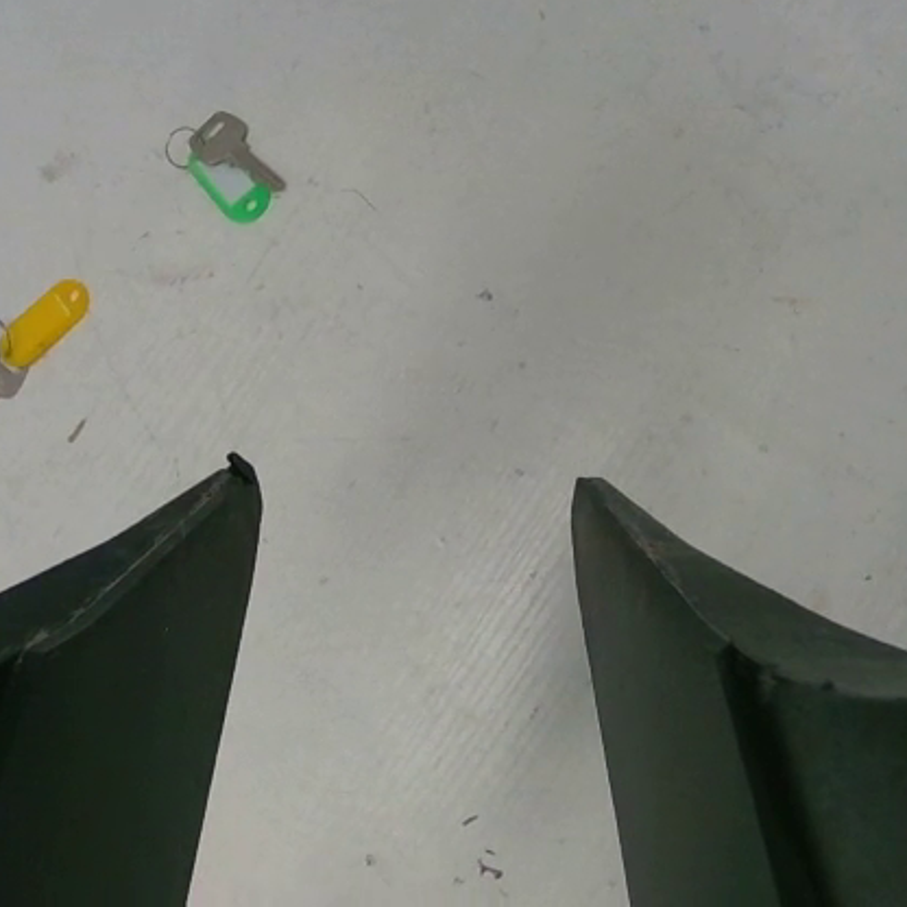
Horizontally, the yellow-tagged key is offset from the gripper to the left.
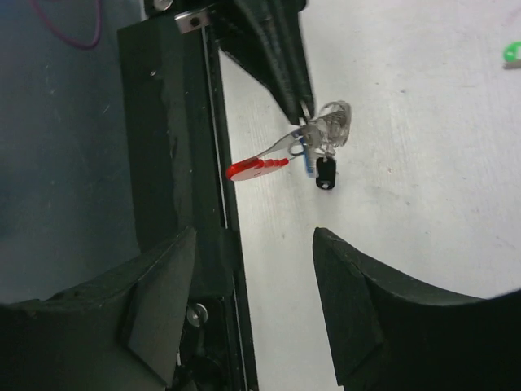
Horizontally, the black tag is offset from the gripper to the right.
